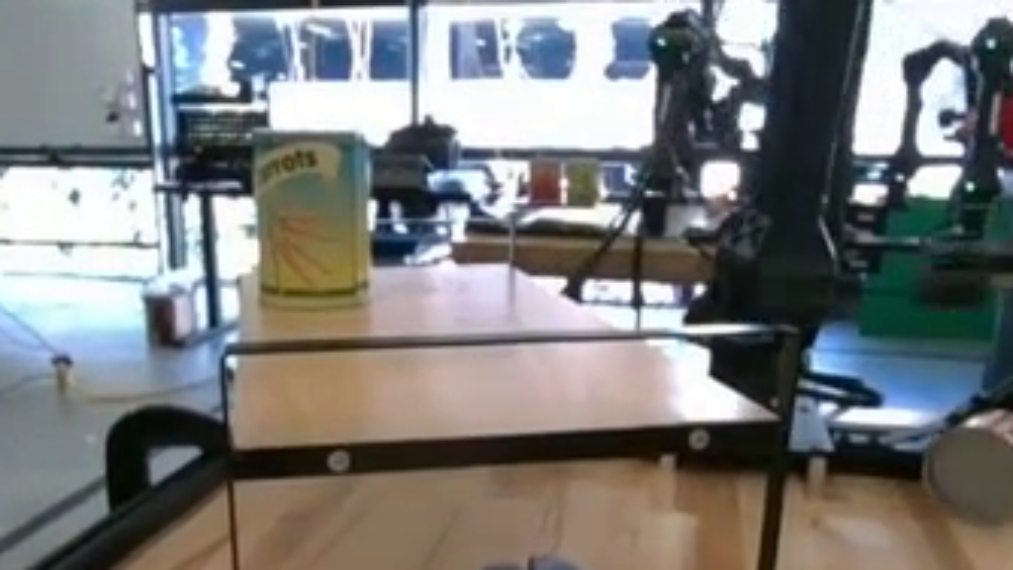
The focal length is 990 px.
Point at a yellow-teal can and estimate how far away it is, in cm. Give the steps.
Position in the image: (310, 165)
Edges: (259, 219), (371, 219)
Apparent size = 371 - 259 = 112 px
True size ≈ 6.2 cm
Depth = focal length · true size / apparent size = 990 · 6.2 / 112 = 54.8 cm
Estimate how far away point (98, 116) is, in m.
4.194
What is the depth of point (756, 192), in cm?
68.5
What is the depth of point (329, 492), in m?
0.692
